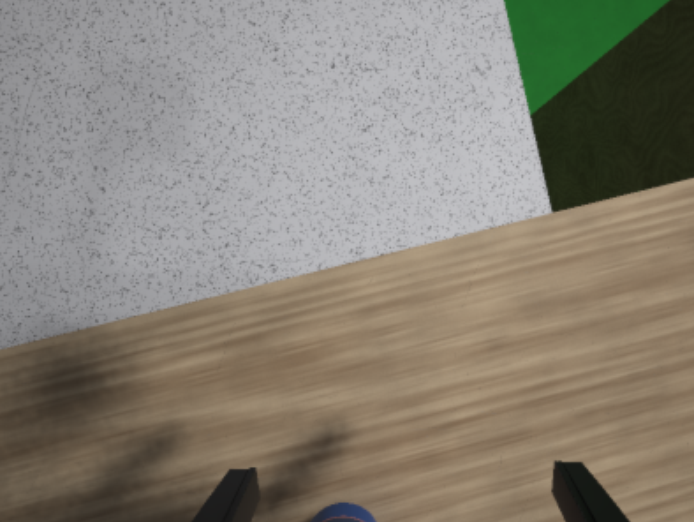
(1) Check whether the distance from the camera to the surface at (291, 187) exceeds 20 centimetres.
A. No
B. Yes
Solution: B
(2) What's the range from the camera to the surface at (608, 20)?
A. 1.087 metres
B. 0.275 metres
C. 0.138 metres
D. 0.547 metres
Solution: A
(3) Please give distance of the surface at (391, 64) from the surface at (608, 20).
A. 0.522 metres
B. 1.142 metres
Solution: B
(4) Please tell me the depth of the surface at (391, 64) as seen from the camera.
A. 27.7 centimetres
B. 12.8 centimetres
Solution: A
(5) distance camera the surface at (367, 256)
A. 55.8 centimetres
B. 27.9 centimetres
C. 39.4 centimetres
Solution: B
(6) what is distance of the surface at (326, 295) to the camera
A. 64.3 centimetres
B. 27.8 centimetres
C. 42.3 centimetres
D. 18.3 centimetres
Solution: B
